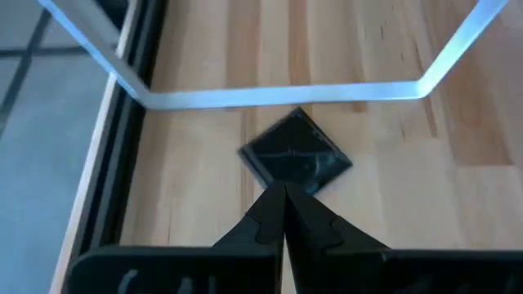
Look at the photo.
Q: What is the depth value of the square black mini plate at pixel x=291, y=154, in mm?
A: Roughly 179 millimetres
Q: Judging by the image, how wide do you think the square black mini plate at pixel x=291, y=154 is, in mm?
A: Roughly 55 millimetres
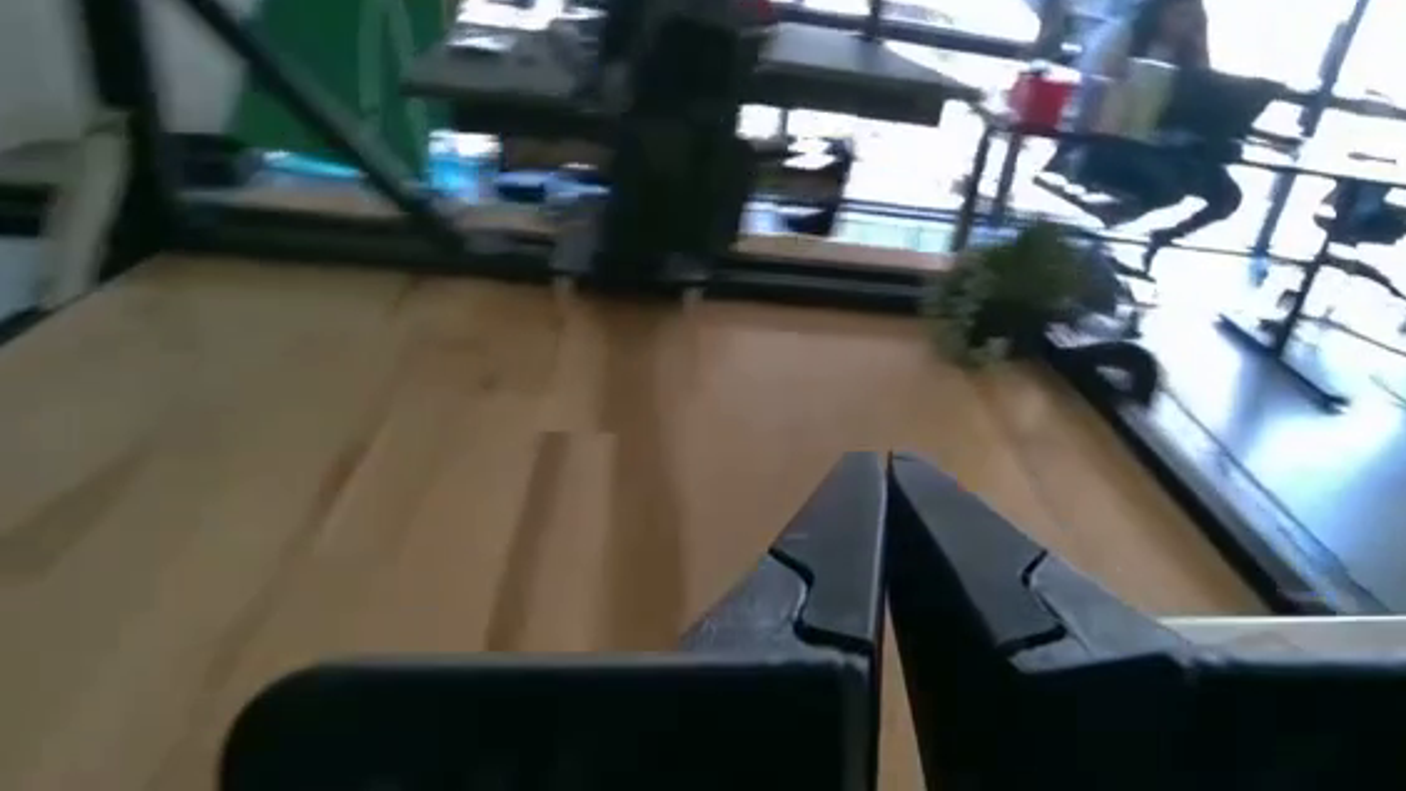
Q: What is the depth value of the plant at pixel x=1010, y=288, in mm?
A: Roughly 663 millimetres
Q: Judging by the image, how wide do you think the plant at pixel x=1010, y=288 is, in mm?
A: Roughly 90 millimetres
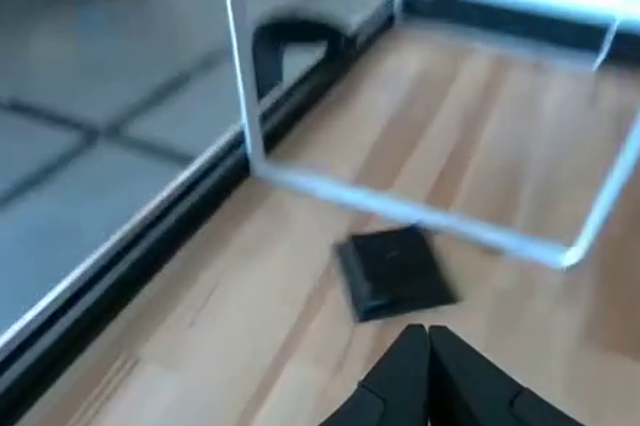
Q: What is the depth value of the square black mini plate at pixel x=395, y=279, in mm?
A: Roughly 271 millimetres
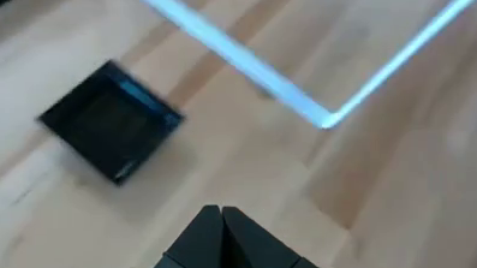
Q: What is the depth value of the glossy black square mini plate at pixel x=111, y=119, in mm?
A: Roughly 236 millimetres
